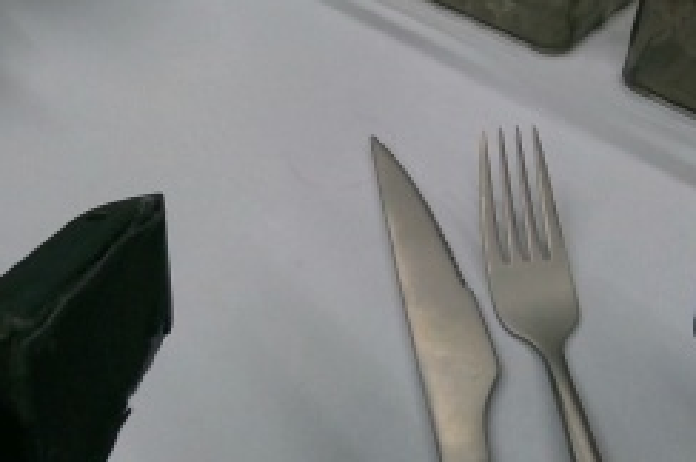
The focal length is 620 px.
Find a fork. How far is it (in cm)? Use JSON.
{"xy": [531, 289], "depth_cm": 17.5}
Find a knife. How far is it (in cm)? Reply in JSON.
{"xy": [452, 346], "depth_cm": 16.6}
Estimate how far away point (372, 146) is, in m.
0.22
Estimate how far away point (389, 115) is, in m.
0.24
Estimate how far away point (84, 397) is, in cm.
6.6
